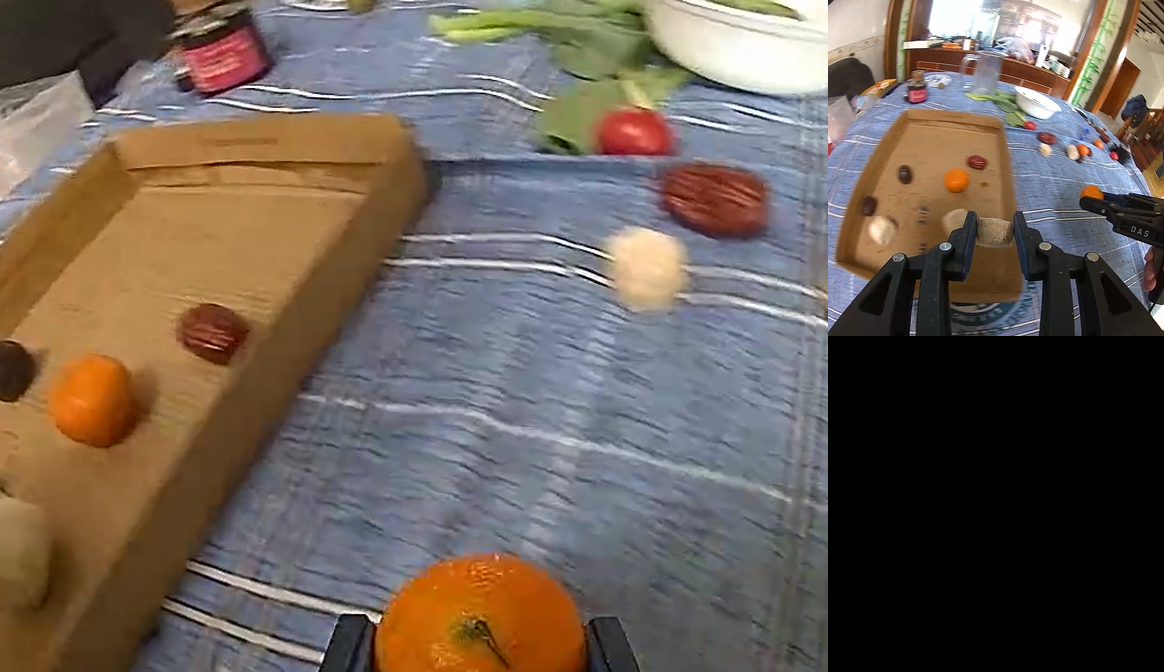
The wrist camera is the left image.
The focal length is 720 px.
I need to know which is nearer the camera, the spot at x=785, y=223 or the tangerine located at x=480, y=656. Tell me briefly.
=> That would be the tangerine located at x=480, y=656.
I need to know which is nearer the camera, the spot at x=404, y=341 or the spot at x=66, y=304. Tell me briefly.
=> That would be the spot at x=404, y=341.
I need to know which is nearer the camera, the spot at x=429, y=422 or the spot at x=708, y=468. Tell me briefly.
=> That would be the spot at x=708, y=468.
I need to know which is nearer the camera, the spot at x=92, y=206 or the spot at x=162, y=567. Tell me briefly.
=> That would be the spot at x=162, y=567.
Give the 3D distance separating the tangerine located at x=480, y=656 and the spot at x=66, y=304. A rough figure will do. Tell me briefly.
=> The distance is about 0.31 metres.
